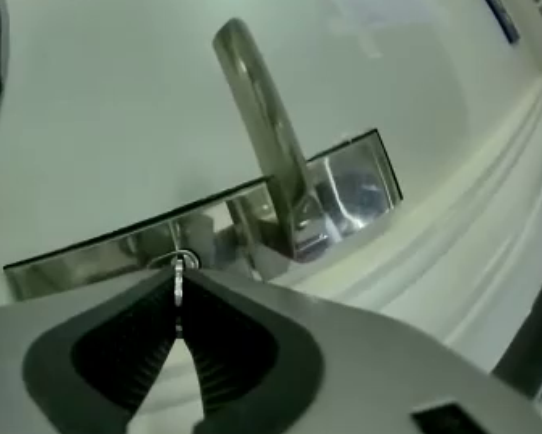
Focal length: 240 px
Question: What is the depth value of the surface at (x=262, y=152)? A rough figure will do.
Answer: 12 cm

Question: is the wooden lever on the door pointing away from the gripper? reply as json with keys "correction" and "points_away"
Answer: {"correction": "the lever is shiny metal, not wooden", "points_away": true}

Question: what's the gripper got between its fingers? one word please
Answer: key

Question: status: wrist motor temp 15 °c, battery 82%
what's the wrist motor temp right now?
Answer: 15 °c

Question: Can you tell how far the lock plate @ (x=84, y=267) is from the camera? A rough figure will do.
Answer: 14 cm

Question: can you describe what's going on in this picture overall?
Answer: a gripper with dark ribbed fingers is at the keyhole of a pale door, with a key pinched at its tips. a shiny metal plate with a lever handle is mounted on the door, and a pale molded frame curves along the right side.

